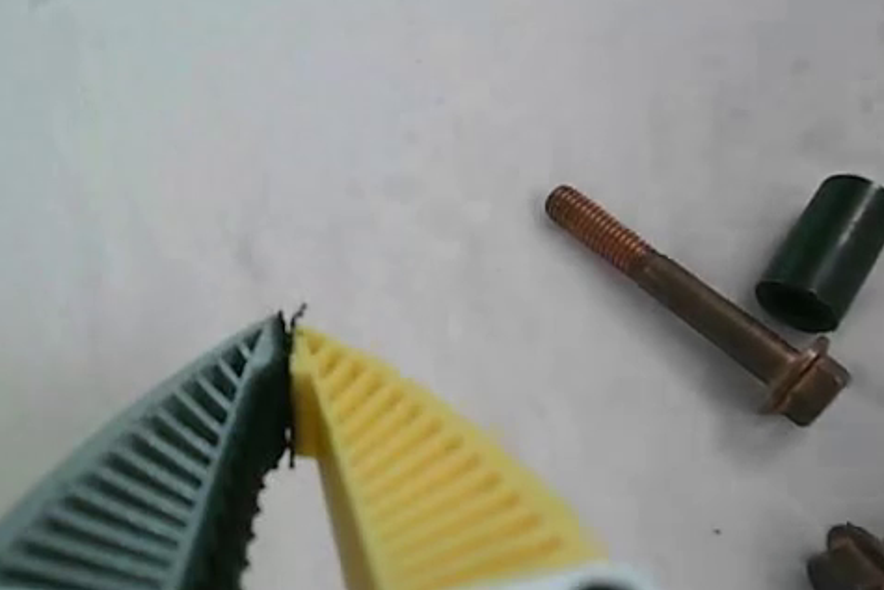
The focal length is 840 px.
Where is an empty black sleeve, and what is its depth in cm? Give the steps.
Location: (829, 254)
Endpoints: (786, 325), (870, 180)
Span in pixels = √((870 - 786)² + (325 - 180)²) = 168 px
Physical span ≈ 3.7 cm
Depth = focal length × physical span / span in pixels = 840 × 3.7 / 168 = 18.5 cm
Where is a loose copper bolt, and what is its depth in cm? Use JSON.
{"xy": [693, 304], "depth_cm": 18.5}
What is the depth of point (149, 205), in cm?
23.6
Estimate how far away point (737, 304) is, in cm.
19.1
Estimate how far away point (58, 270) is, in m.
0.230
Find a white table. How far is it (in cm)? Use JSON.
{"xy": [118, 2], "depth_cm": 27.9}
